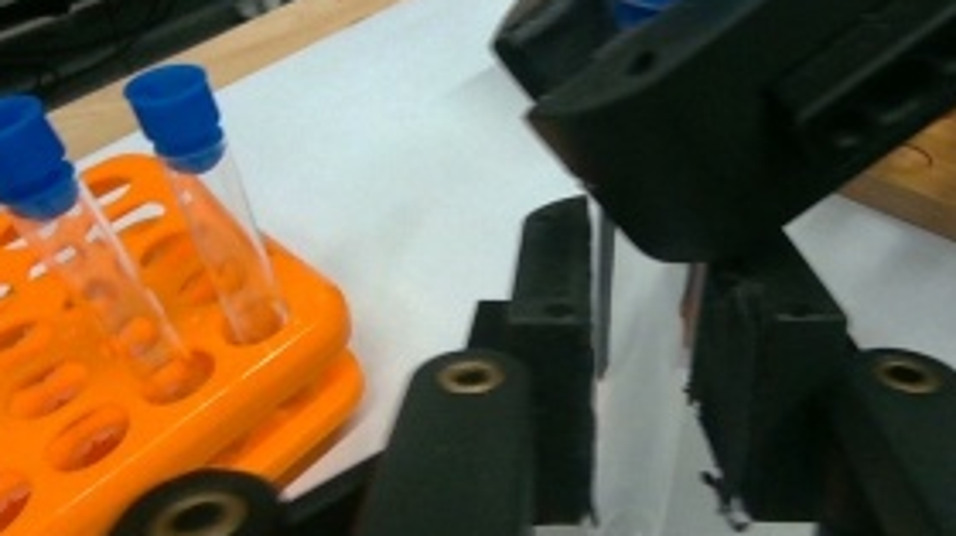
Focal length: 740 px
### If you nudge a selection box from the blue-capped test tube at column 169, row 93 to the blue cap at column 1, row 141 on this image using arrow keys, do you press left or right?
Left

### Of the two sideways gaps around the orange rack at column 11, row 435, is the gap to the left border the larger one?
No

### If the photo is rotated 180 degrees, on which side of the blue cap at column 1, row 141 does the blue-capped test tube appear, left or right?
Left

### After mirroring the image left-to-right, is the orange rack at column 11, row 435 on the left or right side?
Right

